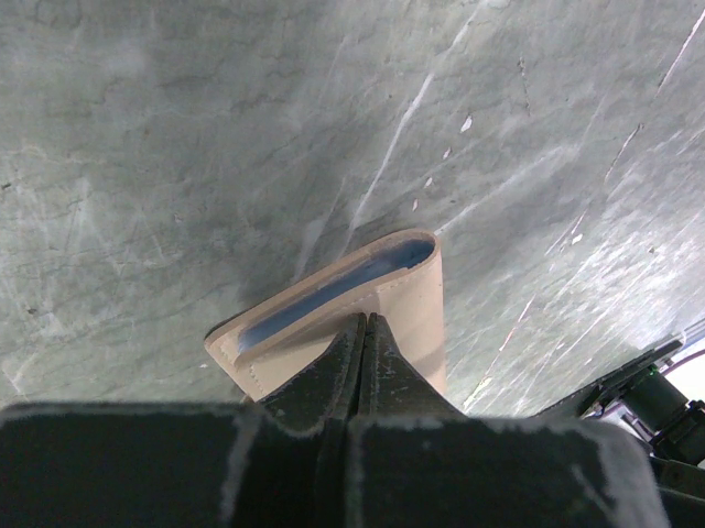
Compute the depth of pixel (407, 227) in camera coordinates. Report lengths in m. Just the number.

0.161

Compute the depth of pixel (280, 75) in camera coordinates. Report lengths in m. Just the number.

0.104

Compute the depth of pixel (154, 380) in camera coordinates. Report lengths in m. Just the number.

0.149

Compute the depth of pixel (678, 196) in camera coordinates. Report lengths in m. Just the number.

0.269

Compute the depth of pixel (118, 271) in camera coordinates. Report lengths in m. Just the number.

0.117

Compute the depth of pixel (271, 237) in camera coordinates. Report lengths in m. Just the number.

0.134

